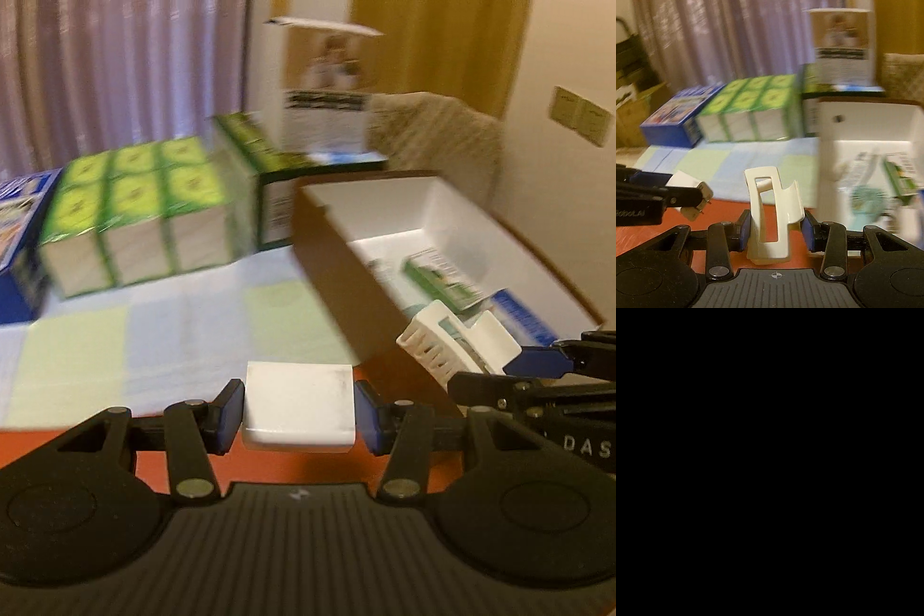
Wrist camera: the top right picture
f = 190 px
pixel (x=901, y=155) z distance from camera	13.5 inches
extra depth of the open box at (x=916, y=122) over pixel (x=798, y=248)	3.5 inches
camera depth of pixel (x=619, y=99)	46.1 inches
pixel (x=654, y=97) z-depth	43.0 inches
